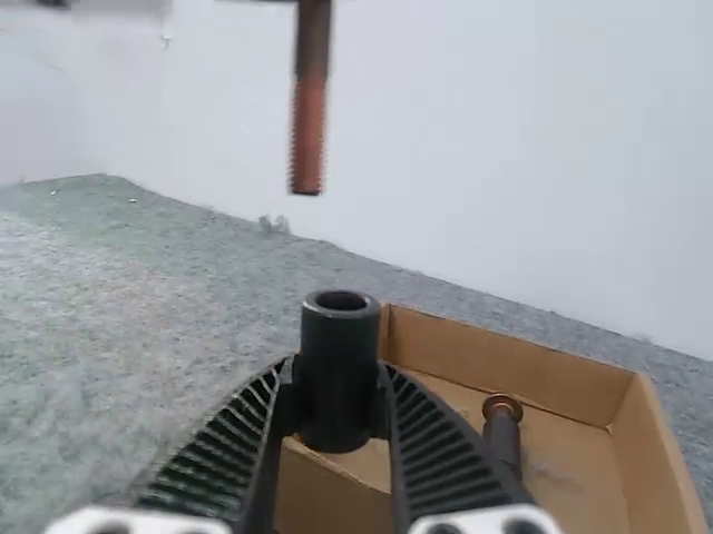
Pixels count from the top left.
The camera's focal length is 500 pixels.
length estimate for the sleeve @ x=338, y=363 - 0.04 m
the sleeve @ x=338, y=363 grip opening - 0.02 m
range to the sleeve @ x=338, y=363 - 0.11 m
